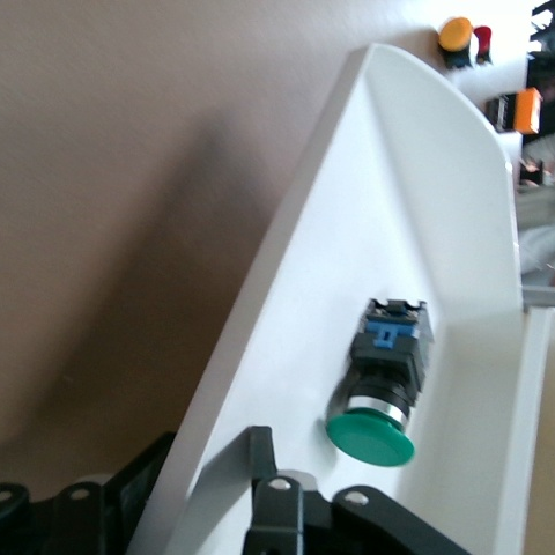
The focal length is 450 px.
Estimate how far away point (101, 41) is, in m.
0.189
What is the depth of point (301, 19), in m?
0.308
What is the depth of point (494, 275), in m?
0.306
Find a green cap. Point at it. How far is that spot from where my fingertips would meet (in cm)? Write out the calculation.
Where the fingertips would meet: pixel (214, 451), depth: about 16.4 cm
Green cap: pixel (369, 436), depth: about 18.5 cm
Ahead = object depth - fingertip depth = 18.5 - 16.4 = 2.1 cm
Right of the fingertips: about 6.3 cm
Down from the fingertips: about 0.2 cm
Straight-line distance = sqrt(ahead^2 + right^2 + down^2) = sqrt(2.1^2 + 6.3^2 + 0.2^2) = 6.6 cm
